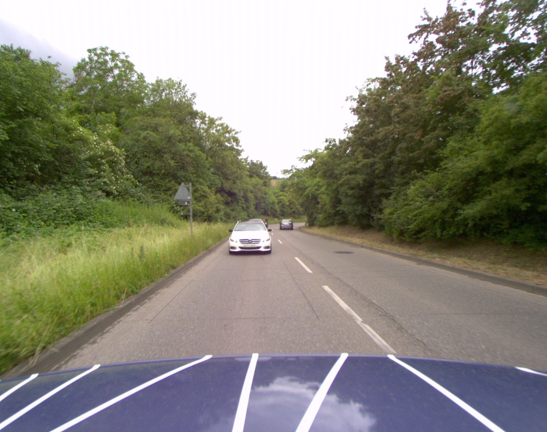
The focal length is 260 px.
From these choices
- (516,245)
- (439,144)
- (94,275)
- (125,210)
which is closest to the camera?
(94,275)

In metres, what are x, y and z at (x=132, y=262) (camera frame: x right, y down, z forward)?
(-2.97, 0.97, 5.31)

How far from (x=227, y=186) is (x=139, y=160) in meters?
13.6

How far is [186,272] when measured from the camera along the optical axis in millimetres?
7883

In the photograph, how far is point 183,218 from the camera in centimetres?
2171

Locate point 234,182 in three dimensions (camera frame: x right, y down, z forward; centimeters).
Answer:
(-634, -535, 4175)

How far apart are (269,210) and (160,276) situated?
63.3 metres

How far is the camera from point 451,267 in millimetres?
7756

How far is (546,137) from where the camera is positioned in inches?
212

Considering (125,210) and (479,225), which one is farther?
(125,210)

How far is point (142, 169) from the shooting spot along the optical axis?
70.7 ft

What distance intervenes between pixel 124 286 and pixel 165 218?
1377 cm

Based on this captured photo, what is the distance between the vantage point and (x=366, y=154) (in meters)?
16.2

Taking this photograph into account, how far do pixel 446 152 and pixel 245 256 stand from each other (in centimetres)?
847

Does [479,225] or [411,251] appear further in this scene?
[411,251]

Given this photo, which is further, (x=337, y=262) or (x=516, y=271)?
(x=337, y=262)

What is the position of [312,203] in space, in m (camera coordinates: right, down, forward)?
(4.83, -1.58, 34.76)

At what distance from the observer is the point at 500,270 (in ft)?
24.6

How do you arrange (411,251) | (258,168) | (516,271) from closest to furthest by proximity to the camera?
(516,271)
(411,251)
(258,168)

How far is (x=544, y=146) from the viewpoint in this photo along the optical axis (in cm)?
565

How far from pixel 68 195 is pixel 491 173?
1946 centimetres

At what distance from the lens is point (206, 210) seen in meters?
24.4

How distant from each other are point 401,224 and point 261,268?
670 cm
